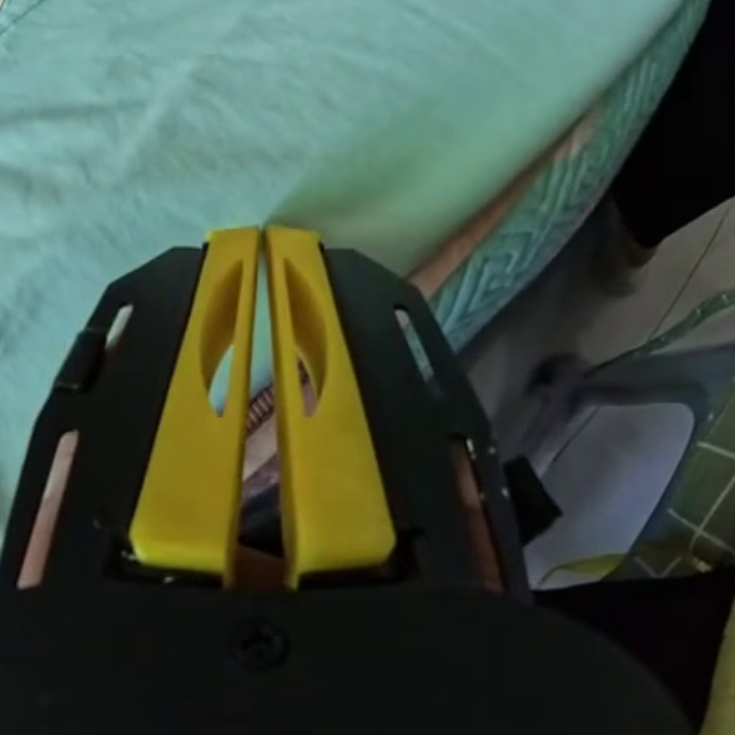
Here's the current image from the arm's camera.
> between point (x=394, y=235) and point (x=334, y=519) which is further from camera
point (x=394, y=235)
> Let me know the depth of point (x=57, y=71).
about 30 centimetres
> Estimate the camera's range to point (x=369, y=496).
about 7 centimetres
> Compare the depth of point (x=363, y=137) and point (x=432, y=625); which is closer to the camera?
point (x=432, y=625)
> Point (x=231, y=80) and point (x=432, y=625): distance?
about 29 centimetres
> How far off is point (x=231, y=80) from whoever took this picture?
about 26 centimetres
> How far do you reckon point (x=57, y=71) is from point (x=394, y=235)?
about 31 centimetres
